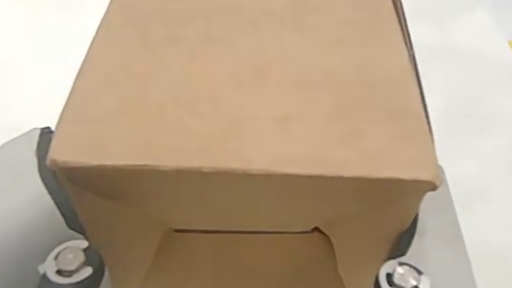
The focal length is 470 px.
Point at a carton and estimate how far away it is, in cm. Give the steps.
Pixel: (253, 82)
Endpoints: (51, 145), (437, 160)
Size in pixels = √((437 - 51)² + (160 - 145)²) = 386 px
True size ≈ 7.8 cm
Depth = focal length · true size / size in pixels = 470 · 7.8 / 386 = 9.5 cm
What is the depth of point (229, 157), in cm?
9.2
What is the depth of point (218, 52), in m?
0.113
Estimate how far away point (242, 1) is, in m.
0.126
